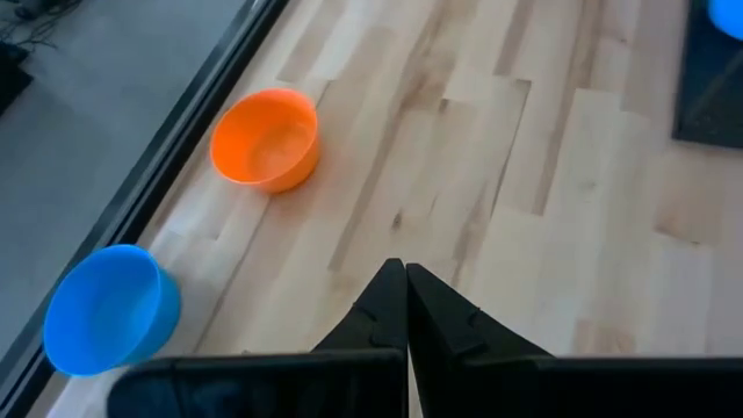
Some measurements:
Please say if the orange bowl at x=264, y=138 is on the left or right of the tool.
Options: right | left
left
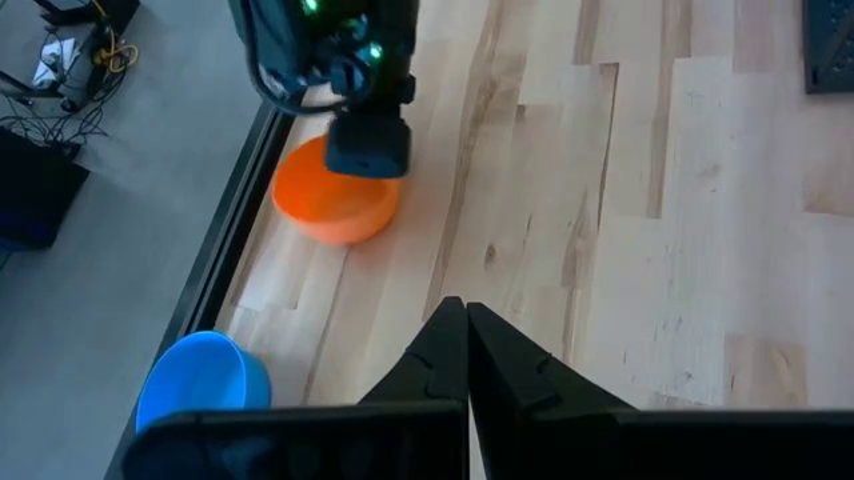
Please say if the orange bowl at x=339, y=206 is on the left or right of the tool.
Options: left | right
left
